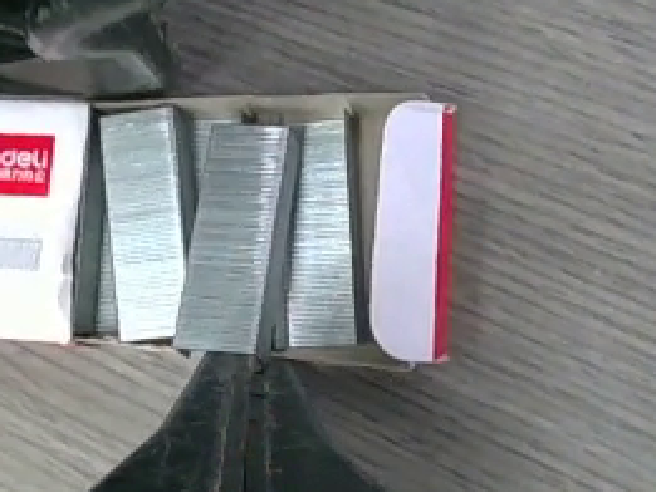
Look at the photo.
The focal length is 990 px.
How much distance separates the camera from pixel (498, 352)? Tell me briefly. Pixel (498, 352) appears at a camera distance of 5.9 in.
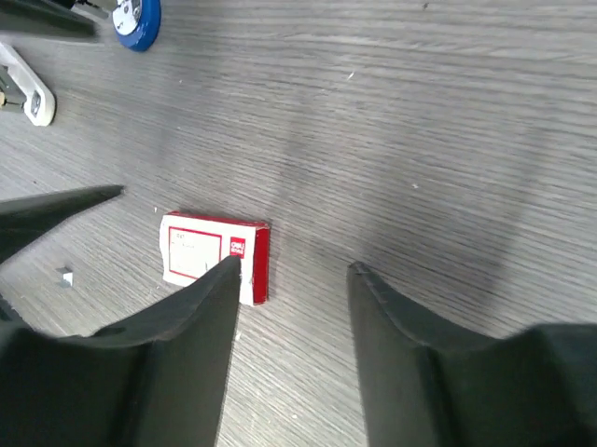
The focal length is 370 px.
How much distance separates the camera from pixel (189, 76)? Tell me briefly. Pixel (189, 76) appears at a camera distance of 7.9 in.
